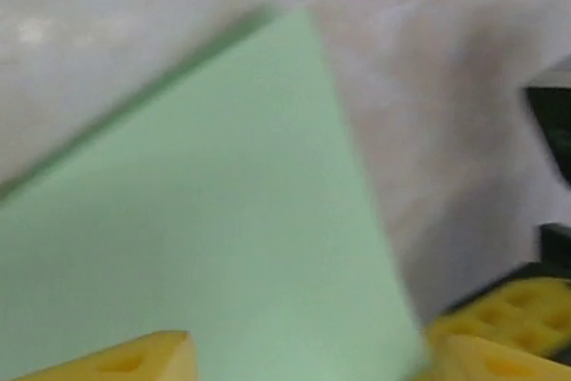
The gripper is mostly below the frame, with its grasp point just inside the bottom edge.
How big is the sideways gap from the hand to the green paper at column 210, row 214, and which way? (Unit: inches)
left 0.9 in
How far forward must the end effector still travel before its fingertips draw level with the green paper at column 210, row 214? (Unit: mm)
46 mm
